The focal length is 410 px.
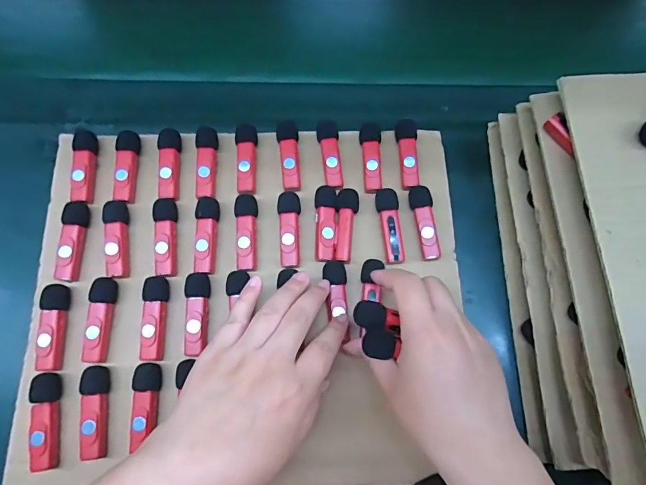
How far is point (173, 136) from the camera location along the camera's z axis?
14.44 inches

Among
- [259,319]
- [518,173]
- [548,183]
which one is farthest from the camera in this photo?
[518,173]

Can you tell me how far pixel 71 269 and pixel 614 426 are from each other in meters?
0.415

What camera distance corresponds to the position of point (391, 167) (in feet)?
1.214

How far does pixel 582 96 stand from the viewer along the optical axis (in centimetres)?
30.0

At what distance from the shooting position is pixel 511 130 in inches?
14.20

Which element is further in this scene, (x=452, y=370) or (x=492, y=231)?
(x=492, y=231)

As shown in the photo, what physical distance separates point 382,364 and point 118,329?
0.215 metres

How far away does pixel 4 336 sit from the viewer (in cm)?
33.4

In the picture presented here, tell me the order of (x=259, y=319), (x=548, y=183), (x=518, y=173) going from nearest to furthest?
(x=259, y=319), (x=548, y=183), (x=518, y=173)

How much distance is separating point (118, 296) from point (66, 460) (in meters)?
0.124

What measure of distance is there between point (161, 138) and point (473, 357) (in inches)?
12.12

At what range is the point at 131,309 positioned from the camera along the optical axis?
34.4cm

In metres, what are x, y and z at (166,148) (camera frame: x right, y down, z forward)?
(-0.137, -0.082, 0.363)

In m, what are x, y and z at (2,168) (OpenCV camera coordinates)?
(-0.283, -0.065, 0.367)

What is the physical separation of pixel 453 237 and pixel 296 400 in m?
0.198

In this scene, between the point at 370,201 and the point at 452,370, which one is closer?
the point at 452,370

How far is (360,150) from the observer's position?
37.1cm

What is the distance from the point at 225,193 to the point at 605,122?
306 millimetres

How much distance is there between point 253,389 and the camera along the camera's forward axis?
249mm

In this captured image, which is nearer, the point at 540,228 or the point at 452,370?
the point at 452,370

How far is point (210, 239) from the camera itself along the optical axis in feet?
1.120

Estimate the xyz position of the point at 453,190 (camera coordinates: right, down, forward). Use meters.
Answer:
(0.120, -0.048, 0.372)
